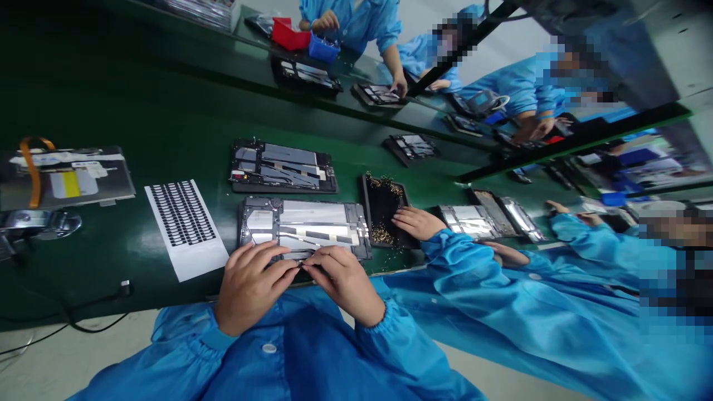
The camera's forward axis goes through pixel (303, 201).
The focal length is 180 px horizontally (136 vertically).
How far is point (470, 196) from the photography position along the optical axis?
0.679 m

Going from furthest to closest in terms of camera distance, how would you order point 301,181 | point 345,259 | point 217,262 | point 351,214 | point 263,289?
point 301,181, point 351,214, point 217,262, point 345,259, point 263,289

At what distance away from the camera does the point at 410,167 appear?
633mm

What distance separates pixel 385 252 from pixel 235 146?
1.509 feet

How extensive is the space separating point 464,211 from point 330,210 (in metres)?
0.536

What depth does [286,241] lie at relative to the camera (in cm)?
29.4

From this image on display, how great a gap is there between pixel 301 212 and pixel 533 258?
726 millimetres

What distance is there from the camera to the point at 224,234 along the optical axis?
0.312m

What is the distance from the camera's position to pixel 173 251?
0.894ft

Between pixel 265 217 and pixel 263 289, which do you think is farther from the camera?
pixel 265 217

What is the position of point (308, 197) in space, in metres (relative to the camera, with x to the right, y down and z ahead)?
(0.011, -0.013, 0.398)

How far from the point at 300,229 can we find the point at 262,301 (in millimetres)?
144

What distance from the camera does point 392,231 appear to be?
43.6 centimetres

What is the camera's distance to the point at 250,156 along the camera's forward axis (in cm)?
38.5

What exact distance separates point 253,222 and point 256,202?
4.6 cm

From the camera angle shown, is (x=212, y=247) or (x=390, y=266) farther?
(x=390, y=266)

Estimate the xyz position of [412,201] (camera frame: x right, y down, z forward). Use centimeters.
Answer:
(34.0, -0.3, 54.8)

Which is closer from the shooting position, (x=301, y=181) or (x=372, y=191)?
(x=301, y=181)

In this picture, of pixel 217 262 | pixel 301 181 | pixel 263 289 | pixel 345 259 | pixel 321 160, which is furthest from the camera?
pixel 321 160

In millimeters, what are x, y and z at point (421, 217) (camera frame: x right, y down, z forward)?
(270, 48, 402)

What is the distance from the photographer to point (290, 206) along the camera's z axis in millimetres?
324

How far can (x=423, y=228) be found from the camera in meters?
0.397

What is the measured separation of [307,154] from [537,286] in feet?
1.814
